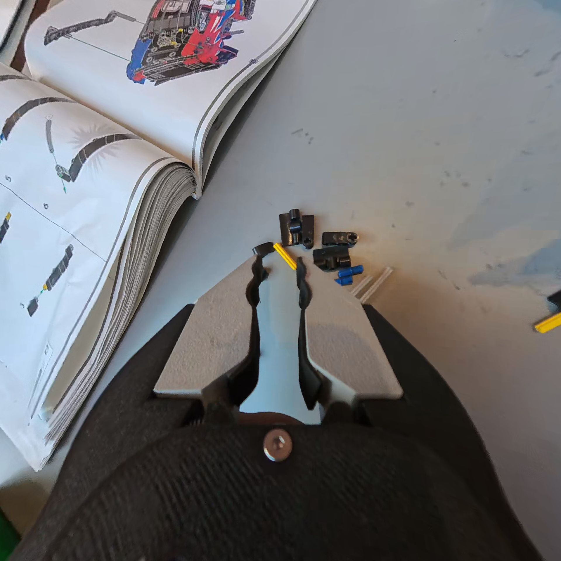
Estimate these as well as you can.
Comparing pixel (445, 337) with pixel (332, 318), the object at greater depth is pixel (445, 337).
From the viewpoint of this photo, pixel (223, 447) is 5 cm away.
Along the camera's viewing axis, pixel (280, 93) is 18 cm out.
Of pixel (344, 200) and pixel (359, 505), the one nearer the lens is pixel (359, 505).
